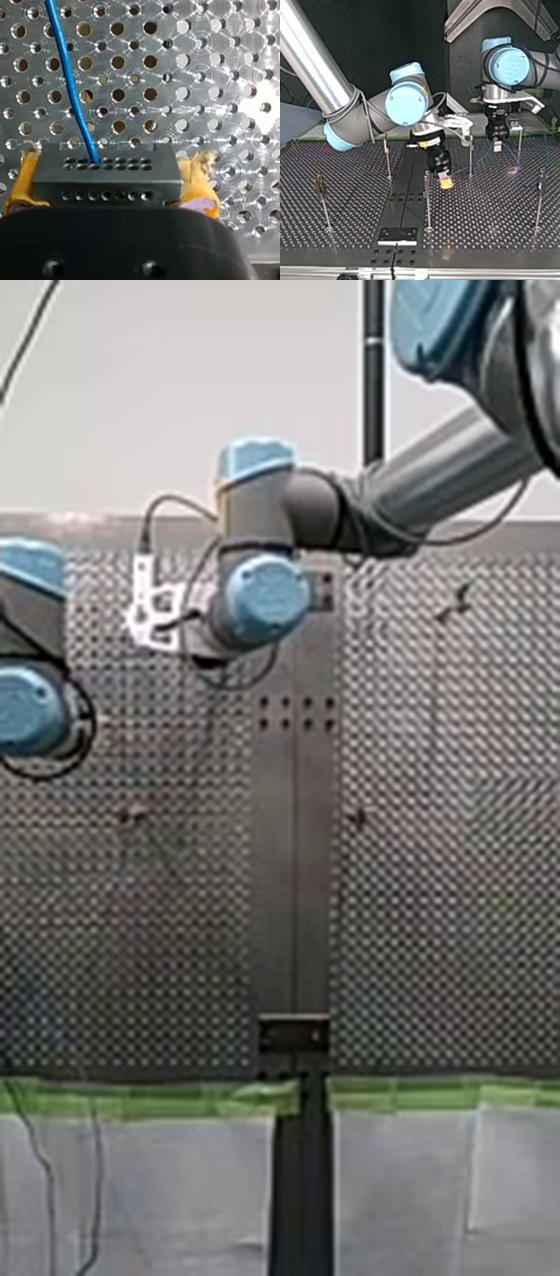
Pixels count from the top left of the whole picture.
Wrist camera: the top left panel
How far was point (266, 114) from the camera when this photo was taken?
269mm

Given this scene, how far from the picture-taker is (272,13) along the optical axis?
0.26 meters

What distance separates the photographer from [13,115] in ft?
0.83

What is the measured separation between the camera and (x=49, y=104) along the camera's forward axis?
0.827 feet

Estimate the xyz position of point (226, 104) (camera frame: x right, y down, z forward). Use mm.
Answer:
(56, -23, 267)

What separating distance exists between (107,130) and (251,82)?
98 mm

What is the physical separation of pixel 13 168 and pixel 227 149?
14.3 centimetres

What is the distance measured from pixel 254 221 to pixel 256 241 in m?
0.01

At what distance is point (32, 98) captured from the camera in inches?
9.88

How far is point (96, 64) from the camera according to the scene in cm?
25.9

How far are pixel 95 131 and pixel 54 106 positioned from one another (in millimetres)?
32

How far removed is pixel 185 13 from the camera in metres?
0.26

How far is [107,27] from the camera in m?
0.26

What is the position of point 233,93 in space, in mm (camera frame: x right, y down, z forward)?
(60, -30, 266)
